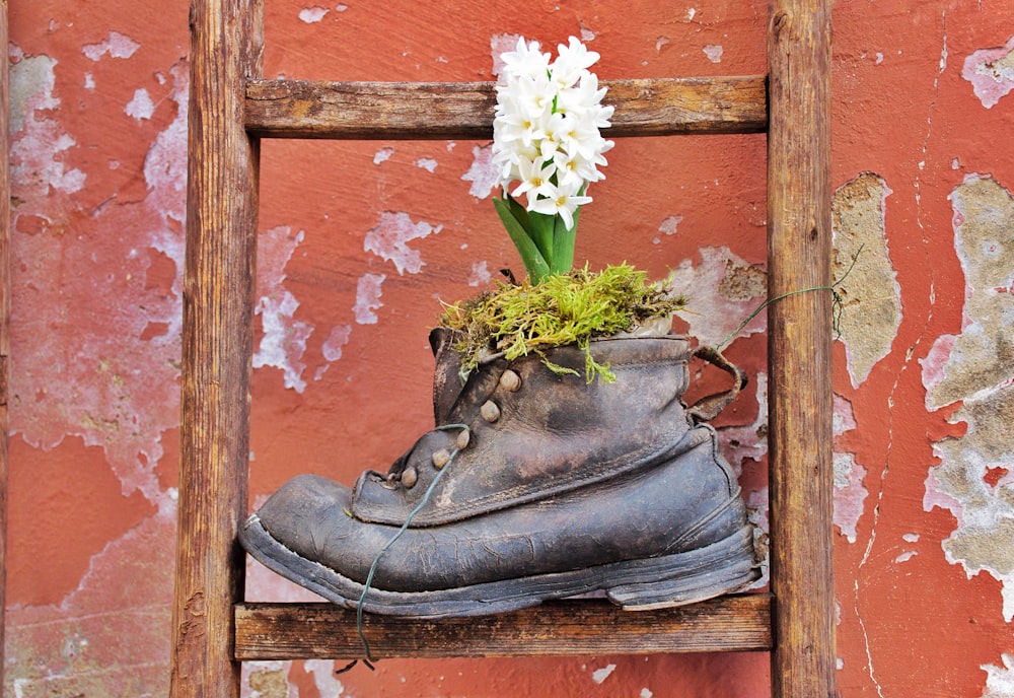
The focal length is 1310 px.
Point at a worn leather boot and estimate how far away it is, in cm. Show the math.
Position in the image: (528, 496)
Edge pixels: (244, 545), (723, 460)
Apparent span = √((723 − 244)² + (545 − 460)²) = 486 px
Actual span ≈ 27.6 cm
Distance = focal length × actual span ÷ apparent span = 1310 × 27.6 ÷ 486 = 74.4 cm
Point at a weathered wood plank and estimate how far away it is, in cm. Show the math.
Position in the image: (503, 630)
Edge pixels: (239, 634), (767, 626)
Apparent span = √((767 − 239)² + (634 − 626)²) = 528 px
Actual span ≈ 30.8 cm
Distance = focal length × actual span ÷ apparent span = 1310 × 30.8 ÷ 528 = 76.4 cm
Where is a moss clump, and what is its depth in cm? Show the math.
Position in the image: (557, 315)
Edge pixels: (443, 325), (682, 298)
Apparent span = √((682 − 443)² + (325 − 298)²) = 241 px
Actual span ≈ 13.7 cm
Distance = focal length × actual span ÷ apparent span = 1310 × 13.7 ÷ 241 = 74.5 cm
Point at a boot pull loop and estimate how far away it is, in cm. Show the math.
Position in the image: (716, 399)
Edge pixels: (706, 421), (724, 357)
Apparent span = √((724 − 706)² + (421 − 357)²) = 66 px
Actual span ≈ 4.0 cm
Distance = focal length × actual span ÷ apparent span = 1310 × 4.0 ÷ 66 = 79.4 cm
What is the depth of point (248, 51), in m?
0.788
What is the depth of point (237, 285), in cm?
78.4
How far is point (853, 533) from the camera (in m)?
0.877
